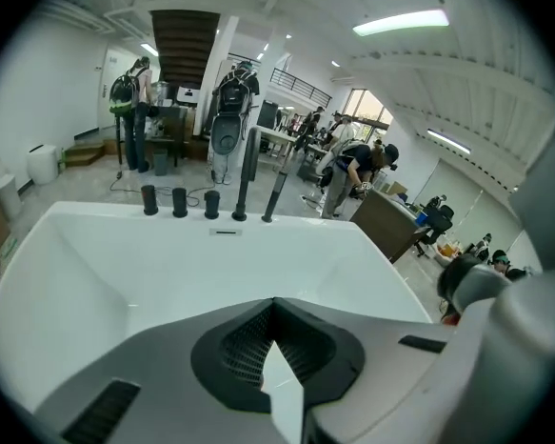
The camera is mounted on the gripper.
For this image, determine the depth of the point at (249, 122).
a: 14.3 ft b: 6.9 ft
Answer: b
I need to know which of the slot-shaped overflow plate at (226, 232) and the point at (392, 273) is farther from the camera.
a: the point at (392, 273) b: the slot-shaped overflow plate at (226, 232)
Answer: a
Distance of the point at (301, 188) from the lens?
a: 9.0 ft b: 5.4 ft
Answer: a
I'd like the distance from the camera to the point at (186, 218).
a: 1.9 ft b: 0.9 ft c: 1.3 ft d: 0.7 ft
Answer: c
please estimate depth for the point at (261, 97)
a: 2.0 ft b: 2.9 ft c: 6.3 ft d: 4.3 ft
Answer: c
